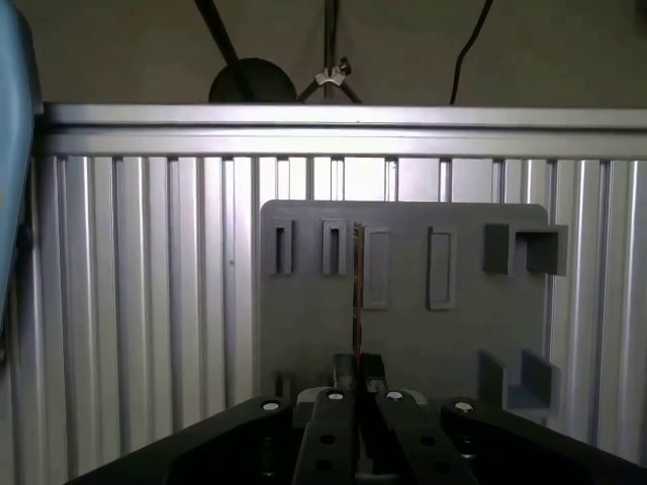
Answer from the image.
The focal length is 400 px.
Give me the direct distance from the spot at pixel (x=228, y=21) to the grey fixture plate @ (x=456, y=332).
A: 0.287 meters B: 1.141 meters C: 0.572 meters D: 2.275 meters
B
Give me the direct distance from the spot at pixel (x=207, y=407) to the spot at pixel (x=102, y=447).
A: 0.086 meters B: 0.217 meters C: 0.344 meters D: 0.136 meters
A
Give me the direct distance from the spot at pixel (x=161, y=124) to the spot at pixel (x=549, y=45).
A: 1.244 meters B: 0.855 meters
A
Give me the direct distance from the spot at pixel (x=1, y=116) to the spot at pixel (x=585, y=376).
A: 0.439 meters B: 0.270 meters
A
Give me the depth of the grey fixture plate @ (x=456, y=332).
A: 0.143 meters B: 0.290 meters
B
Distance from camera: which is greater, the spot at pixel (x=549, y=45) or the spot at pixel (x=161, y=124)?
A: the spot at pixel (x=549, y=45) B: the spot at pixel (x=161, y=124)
A
